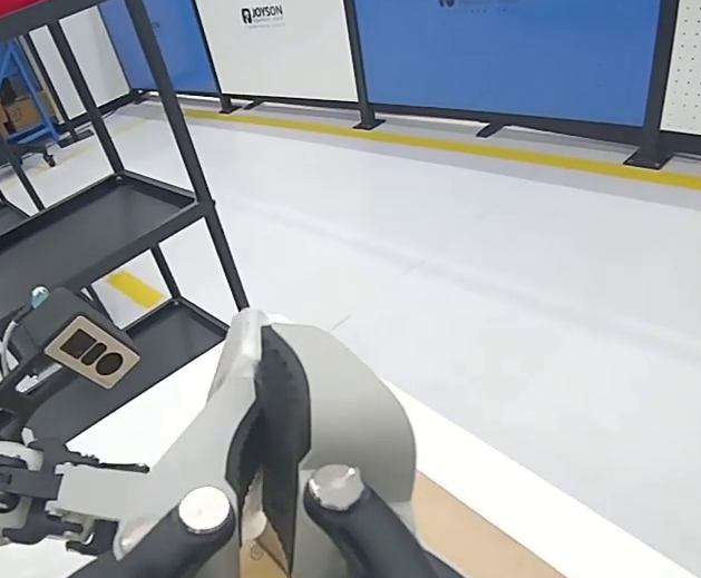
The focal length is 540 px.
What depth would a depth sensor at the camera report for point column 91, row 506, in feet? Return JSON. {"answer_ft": 0.7}
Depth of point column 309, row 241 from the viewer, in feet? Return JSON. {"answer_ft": 6.8}
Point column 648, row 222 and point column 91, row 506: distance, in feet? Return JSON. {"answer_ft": 6.6}
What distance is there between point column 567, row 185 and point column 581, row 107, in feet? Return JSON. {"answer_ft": 1.2}
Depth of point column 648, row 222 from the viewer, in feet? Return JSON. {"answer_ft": 6.2}
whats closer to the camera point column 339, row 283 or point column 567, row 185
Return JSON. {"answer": "point column 339, row 283"}
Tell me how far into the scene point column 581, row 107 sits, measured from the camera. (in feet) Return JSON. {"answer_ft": 7.5}
